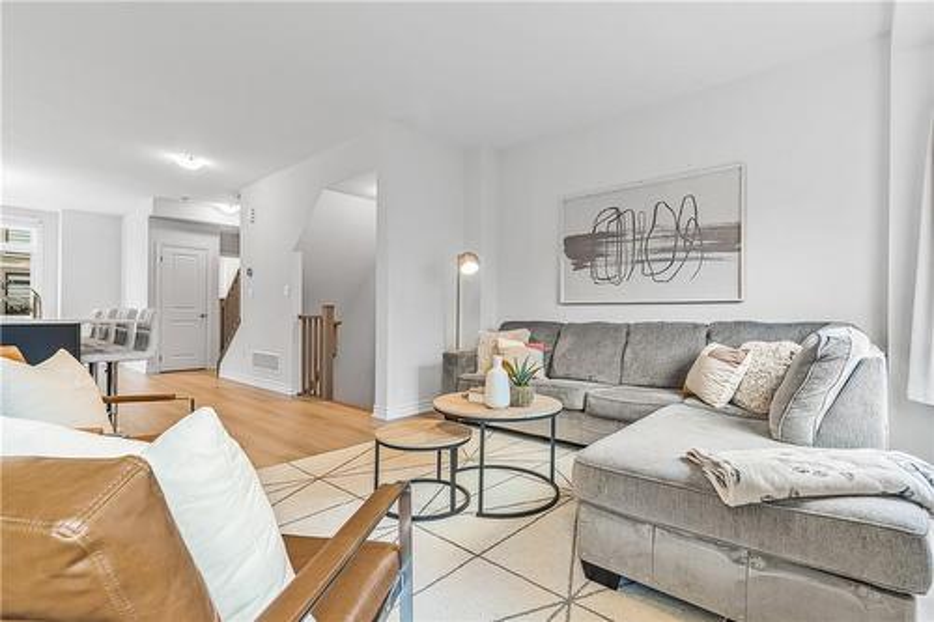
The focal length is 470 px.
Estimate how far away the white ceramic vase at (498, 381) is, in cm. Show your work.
Endpoints: (497, 355), (497, 409)
True size ≈ 28.5 cm
Size in pixels = 409 - 355 = 54 px
Distance = focal length × true size / size in pixels = 470 × 28.5 / 54 = 248.1 cm
